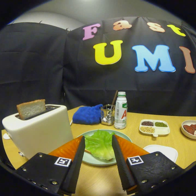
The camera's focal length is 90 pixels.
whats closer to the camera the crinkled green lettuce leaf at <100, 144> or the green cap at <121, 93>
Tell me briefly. the crinkled green lettuce leaf
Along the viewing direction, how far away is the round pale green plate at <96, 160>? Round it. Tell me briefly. Estimated at 0.20 m.
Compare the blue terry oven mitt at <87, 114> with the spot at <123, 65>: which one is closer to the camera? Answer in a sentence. The blue terry oven mitt at <87, 114> is nearer.
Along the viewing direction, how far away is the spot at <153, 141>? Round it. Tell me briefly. 0.27 m, roughly.
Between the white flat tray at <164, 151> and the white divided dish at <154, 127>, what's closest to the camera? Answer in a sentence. The nearer one is the white flat tray.
